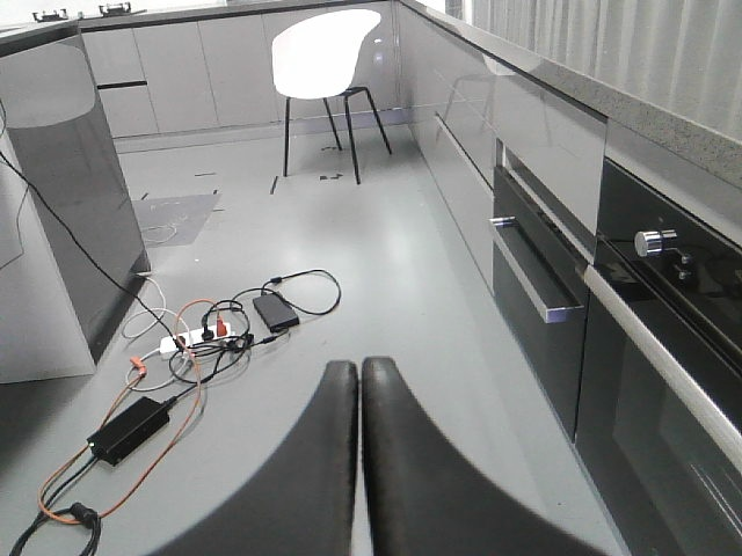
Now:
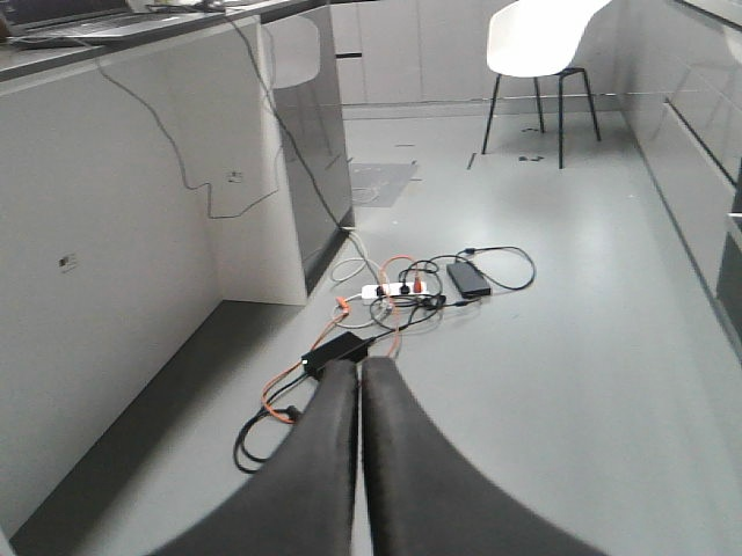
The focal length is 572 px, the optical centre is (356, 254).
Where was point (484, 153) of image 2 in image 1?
[286, 175]
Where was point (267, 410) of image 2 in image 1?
[46, 515]
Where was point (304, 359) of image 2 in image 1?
[90, 442]
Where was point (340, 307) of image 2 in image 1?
[135, 368]
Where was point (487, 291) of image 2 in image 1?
[295, 321]
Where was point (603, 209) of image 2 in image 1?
[398, 220]
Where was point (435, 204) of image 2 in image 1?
[238, 234]
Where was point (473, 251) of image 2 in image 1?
[279, 281]
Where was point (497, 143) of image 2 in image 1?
[299, 163]
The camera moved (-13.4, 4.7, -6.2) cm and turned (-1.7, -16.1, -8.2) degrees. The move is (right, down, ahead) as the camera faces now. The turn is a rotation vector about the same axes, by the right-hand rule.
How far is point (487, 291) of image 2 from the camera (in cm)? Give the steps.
Match in image 1: (295, 321)
Lens distortion: small
Corrected for the turn = (295, 321) rotated by (1.7, 16.1, 8.2) degrees = (449, 306)
Parallax in x = 449 - 487 = -38 px
Pixels from centre = 449 - 356 = 93 px
Depth = (focal length · move right - pixels from centre · move ahead) / parallax = (572 · (-13.4) - 93 · (-6.2)) / (-38) = (-7664.8 - (-576.6)) / (-38) = -7088.2 / (-38) = 186.5 cm
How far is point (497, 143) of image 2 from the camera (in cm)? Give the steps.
Match in image 1: (299, 163)
Lens distortion: small
Corrected for the turn = (299, 163) rotated by (1.7, 16.1, 8.2) degrees = (476, 148)
Parallax in x = 476 - 497 = -21 px
Pixels from centre = 476 - 356 = 120 px
Depth = (focal length · move right - pixels from centre · move ahead) / parallax = (572 · (-13.4) - 120 · (-6.2)) / (-21) = (-7664.8 - (-744)) / (-21) = -6920.8 / (-21) = 329.6 cm
